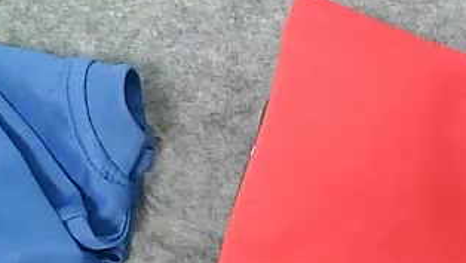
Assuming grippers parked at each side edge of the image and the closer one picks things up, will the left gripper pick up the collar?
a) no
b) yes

b) yes

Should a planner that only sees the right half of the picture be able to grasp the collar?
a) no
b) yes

a) no

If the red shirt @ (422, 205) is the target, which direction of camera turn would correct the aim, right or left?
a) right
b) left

a) right

